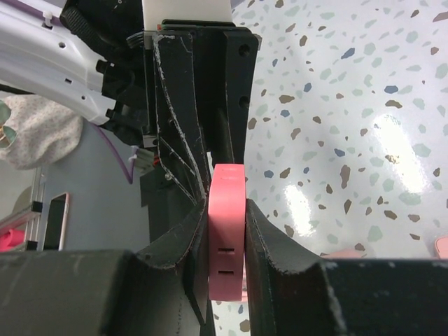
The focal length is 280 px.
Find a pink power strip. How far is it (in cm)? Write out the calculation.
Location: (227, 189)
Opposite edges: (224, 300), (228, 164)
Apparent size = √((228 − 224)² + (300 − 164)²) = 136 px
Actual size ≈ 6.7 cm
Depth = focal length × actual size / apparent size = 280 × 6.7 / 136 = 13.8 cm
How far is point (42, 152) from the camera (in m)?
0.694
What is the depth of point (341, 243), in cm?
33.2
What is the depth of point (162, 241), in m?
0.088
